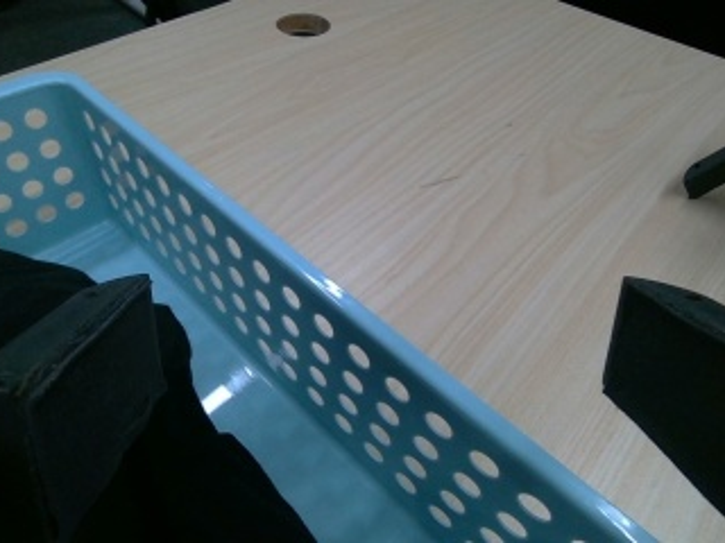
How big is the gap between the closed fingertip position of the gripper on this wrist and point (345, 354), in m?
0.045

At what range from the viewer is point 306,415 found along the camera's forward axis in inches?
8.05

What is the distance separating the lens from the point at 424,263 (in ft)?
0.888

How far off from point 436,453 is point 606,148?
0.979 feet

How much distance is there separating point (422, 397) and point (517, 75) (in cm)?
36.4

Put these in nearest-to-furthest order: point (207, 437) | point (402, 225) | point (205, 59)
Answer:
point (207, 437) < point (402, 225) < point (205, 59)

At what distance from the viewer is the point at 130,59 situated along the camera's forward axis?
15.30 inches

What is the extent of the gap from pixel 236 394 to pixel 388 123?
0.230 m

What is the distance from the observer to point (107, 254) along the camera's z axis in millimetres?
253

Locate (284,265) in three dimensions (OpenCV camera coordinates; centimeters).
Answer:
(-2.5, -0.2, 15.4)

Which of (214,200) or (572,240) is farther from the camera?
(572,240)

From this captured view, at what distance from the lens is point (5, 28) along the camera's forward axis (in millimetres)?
1792

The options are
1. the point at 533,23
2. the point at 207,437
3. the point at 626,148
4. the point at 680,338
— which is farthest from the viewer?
the point at 533,23

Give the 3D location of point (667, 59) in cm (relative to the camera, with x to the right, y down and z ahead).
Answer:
(27.8, -19.4, 45.9)

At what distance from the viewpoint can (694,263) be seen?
0.951 ft

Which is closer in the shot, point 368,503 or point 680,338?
point 680,338

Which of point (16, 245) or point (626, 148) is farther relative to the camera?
point (626, 148)

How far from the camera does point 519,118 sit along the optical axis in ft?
1.231

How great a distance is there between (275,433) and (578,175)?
0.857 ft

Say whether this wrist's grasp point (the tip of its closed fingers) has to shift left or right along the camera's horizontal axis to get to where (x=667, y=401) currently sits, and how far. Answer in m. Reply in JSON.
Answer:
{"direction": "right", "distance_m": 0.045}

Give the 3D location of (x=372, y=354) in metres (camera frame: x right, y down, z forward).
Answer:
(0.003, 0.024, 0.143)

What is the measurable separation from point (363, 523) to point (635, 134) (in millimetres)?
341

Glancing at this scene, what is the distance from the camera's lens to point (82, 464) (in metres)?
0.065

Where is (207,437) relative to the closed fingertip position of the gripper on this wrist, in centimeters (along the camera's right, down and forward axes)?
(-5.5, 4.7, 4.4)

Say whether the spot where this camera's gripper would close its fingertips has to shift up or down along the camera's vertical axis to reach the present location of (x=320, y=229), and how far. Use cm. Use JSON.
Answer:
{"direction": "up", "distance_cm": 3.1}

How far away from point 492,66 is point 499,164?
13.7cm

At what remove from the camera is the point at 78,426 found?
0.211 ft
